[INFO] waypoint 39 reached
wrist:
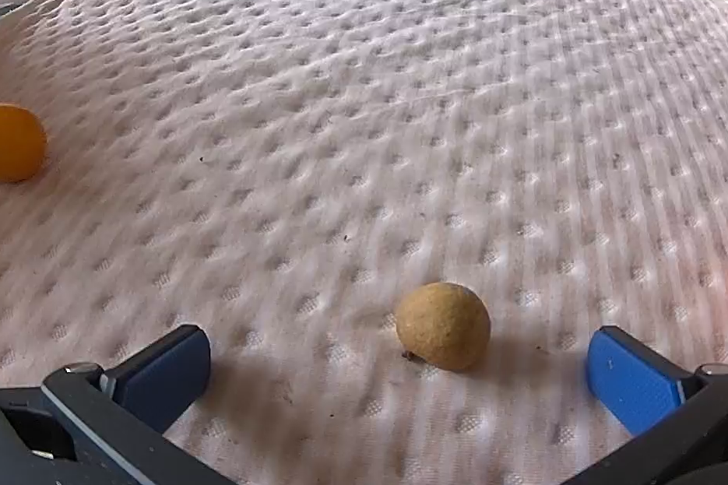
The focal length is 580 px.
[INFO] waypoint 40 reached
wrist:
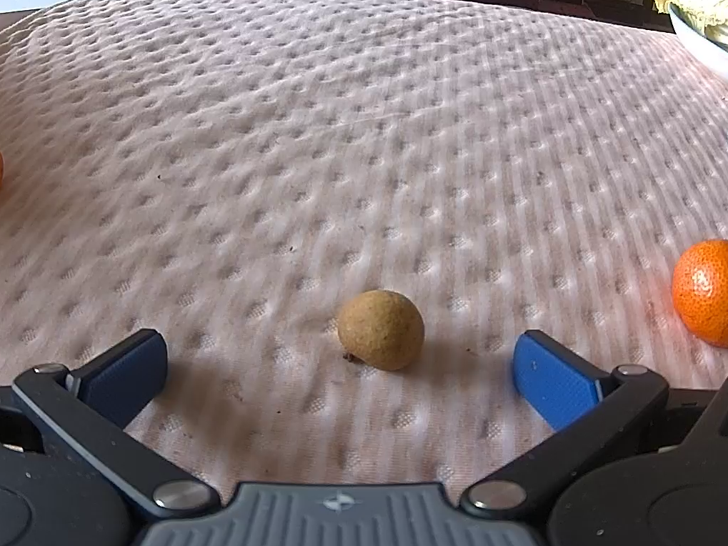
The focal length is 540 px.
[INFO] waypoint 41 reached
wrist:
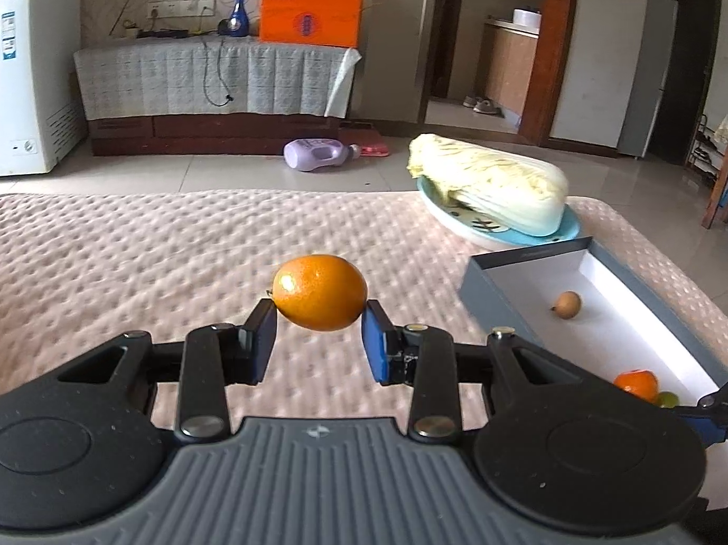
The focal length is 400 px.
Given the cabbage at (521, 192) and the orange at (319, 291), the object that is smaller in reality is the orange.
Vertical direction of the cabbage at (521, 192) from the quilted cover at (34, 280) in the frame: up
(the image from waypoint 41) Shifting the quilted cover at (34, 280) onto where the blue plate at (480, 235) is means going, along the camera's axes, 16.0 inches to the right, 1.5 inches up and 3.0 inches forward.
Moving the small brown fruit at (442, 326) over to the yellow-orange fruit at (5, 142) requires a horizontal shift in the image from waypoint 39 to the left.
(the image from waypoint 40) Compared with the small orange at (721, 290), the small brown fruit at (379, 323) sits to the left in the photo.
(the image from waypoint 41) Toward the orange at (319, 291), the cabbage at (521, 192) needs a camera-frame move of 8.5 inches to the left, 2.1 inches down and 9.6 inches back.
